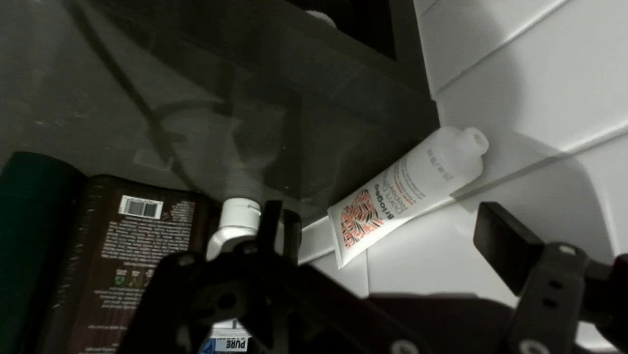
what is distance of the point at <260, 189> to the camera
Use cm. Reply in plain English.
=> About 24.8 cm.
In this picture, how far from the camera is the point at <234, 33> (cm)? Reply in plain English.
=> It's about 15.2 cm away.
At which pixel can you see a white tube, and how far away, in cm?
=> <405, 193>, 18.7 cm
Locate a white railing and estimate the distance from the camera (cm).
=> I can't see the white railing here.
